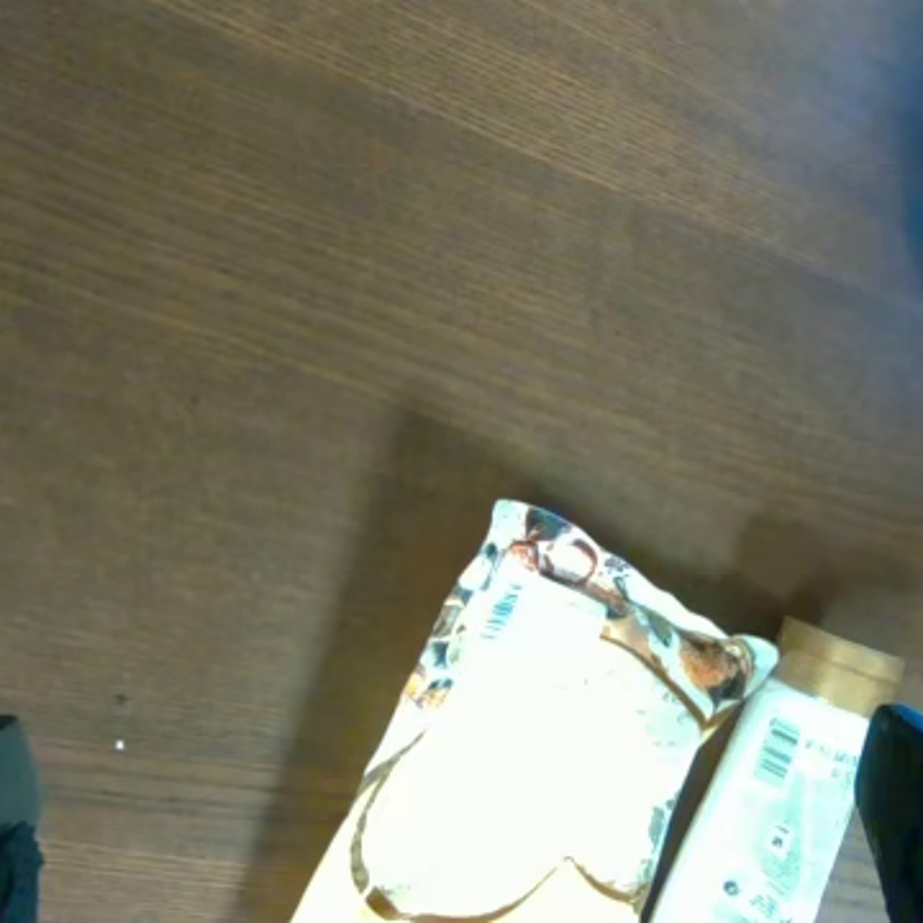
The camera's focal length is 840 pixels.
<question>Suppose two copies of the bottle at <755, 855> slid sideways at the same speed in opposite directions. Which way, right or left, is the one that exits the photo first going?
1) right
2) left</question>
<answer>1) right</answer>
<question>Which way should a virtual pan shift the view, left or right, so that the bottle at <755, 855> drifts toward the centre?
1) left
2) right</question>
<answer>2) right</answer>
